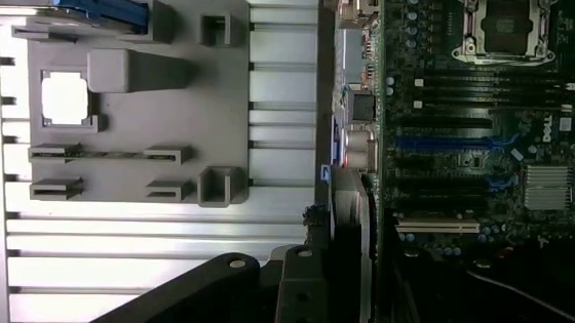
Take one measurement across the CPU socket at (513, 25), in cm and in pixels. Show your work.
True size ≈ 8.2 cm
Edge pixels: (463, 23), (547, 27)
Size in pixels = sqrt((547 - 463)^2 + (27 - 23)^2) = 84 px
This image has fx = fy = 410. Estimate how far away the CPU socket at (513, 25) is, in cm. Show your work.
Depth = focal length * true size / size in pixels = 410 * 8.2 / 84 = 40.0 cm
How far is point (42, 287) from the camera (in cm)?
42.3
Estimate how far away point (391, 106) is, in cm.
39.4
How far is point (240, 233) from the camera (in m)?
0.420
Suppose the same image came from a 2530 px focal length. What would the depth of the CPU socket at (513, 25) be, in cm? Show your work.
Depth = focal length * true size / size in pixels = 2530 * 8.2 / 84 = 247.0 cm
